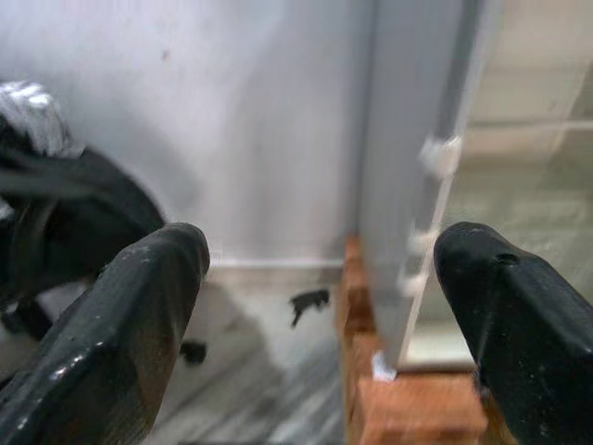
What's the distance from my viewpoint to point <270, 128>? Answer in cm. 86.6 centimeters
Report the depth value at point <206, 13>. Answer in cm. 73.2 centimeters
Can you measure point <270, 128> to point <206, 13>? Answer in cm. 26.4 centimeters
Which one is closer up, point <96, 44> or point <292, 289>? point <96, 44>
Find the depth of point <165, 351>. Answer in cm. 7.4 centimeters
Can you tell me whether point <189, 247> or point <261, 217> is closer to the camera? point <189, 247>
What distance is there between point <292, 289> and point <96, 44>? Answer in cm. 78.2 centimeters
